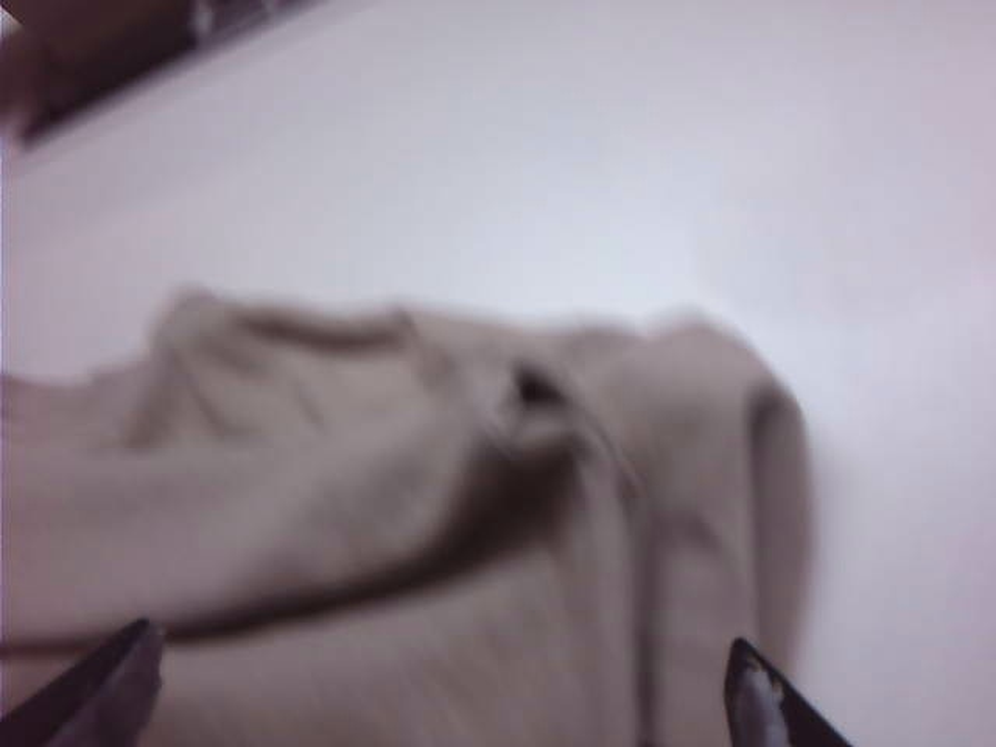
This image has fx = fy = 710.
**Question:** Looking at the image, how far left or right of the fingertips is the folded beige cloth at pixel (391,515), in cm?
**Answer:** left by 1.9 centimetres

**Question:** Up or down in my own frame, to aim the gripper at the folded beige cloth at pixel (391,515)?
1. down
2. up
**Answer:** 1

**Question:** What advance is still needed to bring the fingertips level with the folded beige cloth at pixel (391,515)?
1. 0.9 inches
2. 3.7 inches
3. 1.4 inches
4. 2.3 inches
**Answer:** 4

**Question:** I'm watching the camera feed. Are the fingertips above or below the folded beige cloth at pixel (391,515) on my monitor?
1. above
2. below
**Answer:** 2

